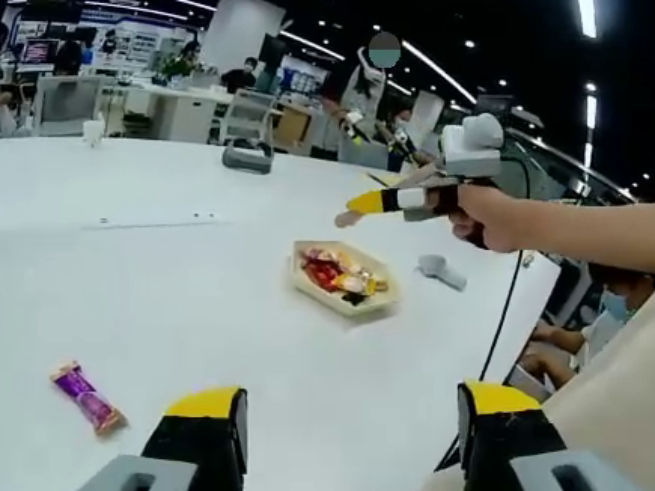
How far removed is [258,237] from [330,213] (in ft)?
1.027

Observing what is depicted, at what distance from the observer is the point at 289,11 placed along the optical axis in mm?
4708

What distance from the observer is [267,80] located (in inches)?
141.97

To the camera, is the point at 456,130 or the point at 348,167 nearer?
the point at 456,130

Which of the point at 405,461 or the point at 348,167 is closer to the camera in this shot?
the point at 405,461

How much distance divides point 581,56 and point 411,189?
4.238 meters

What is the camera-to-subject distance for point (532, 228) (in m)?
0.285

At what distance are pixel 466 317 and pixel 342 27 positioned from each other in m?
5.839

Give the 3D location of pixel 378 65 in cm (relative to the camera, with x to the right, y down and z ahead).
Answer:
(27.0, -99.1, 154.3)

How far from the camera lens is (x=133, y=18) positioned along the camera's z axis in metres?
3.879

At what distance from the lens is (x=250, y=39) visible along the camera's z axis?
15.256ft

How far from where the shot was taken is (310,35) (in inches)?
192.31

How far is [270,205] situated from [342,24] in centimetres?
557.6

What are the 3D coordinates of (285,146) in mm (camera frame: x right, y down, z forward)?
(-651, -1489, 4662)

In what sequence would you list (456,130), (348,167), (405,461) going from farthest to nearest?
(348,167)
(456,130)
(405,461)

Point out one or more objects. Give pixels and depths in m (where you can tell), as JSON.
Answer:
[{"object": "white round table", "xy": [82, 276], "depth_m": 0.349}, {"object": "purple wrapped candy bar", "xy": [86, 396]}]

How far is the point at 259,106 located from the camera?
9.426ft

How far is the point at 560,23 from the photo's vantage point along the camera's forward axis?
212.3cm
